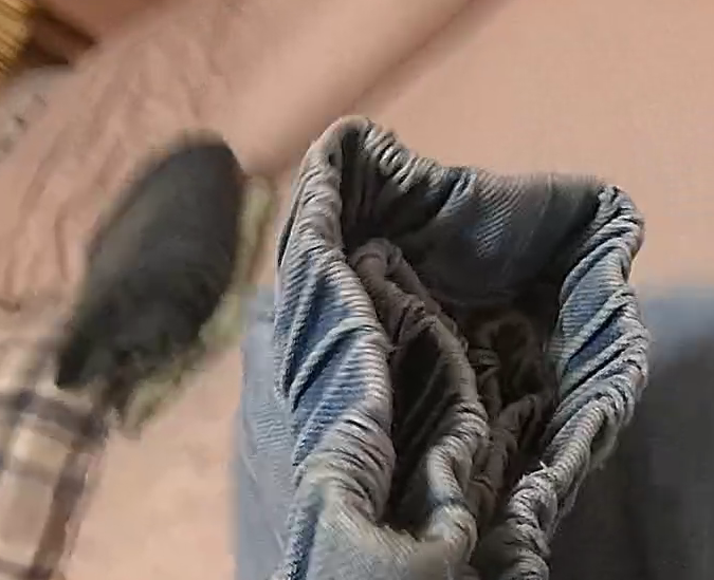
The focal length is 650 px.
The z-distance from the camera to the spot at pixel (169,58) is one hundred twelve centimetres.
Depth-wise, the spot at pixel (154,133) exceeds the spot at pixel (562,96) by sixty-six centimetres.
Of the spot at pixel (277,78) and the spot at pixel (683,88), the one nearer the lens is the spot at pixel (683,88).
Looking through the camera, the spot at pixel (646,95) is about twenty-eight centimetres away.
